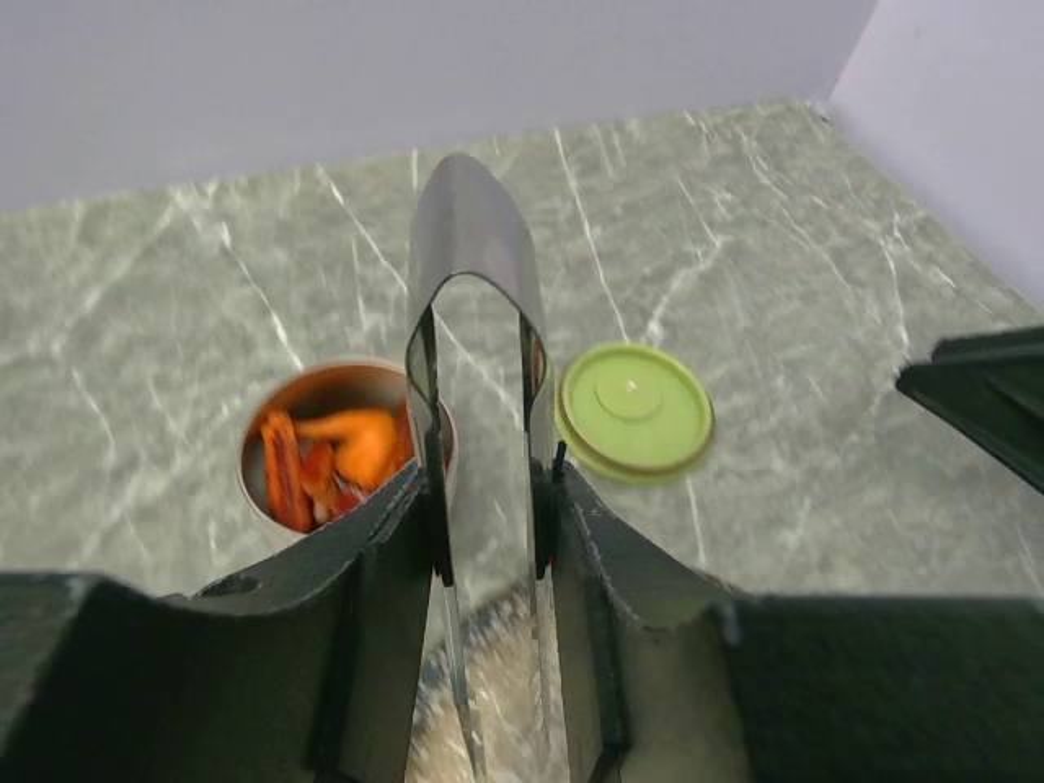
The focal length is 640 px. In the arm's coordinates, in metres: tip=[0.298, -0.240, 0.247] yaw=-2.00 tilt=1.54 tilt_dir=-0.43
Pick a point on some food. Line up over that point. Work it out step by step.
Food: pixel (353, 449)
Spot straight below the gripper: (442, 692)
Error right in the picture ≈ -0.064 m
Error up in the picture ≈ 0.123 m
Picture right, in the arm's axes = (cos(yaw), sin(yaw)) = (cos(-2.00), sin(-2.00)) = (-0.416, -0.909)
Picture up, in the arm's axes = (-sin(yaw), cos(yaw)) = (0.909, -0.416)
Move = error right · picture right + error up · picture up = -0.064 · (-0.416, -0.909) + 0.123 · (0.909, -0.416) = (0.138, 0.007) m
Target = tip + move = (0.298, -0.240) + (0.138, 0.007) = (0.436, -0.233) m
Length of the move = √(0.138² + 0.007²) = 0.138 m
Lined up to begin with (within 0.02 m)? 0.138 ≥ 0.02, so no
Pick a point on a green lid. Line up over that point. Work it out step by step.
Green lid: pixel (632, 408)
Spot straight below the gripper: (442, 692)
Error right in the picture ≈ 0.114 m
Error up in the picture ≈ 0.188 m
Picture right, in the arm's axes = (cos(yaw), sin(yaw)) = (cos(-2.00), sin(-2.00)) = (-0.416, -0.909)
Picture up, in the arm's axes = (-sin(yaw), cos(yaw)) = (0.909, -0.416)
Move = error right · picture right + error up · picture up = 0.114 · (-0.416, -0.909) + 0.188 · (0.909, -0.416) = (0.123, -0.182) m
Target = tip + move = (0.298, -0.240) + (0.123, -0.182) = (0.421, -0.422) m
Length of the move = √(0.123² + (-0.182)²) = 0.220 m
Lined up to begin with (within 0.02 m)? 0.220 ≥ 0.02, so no
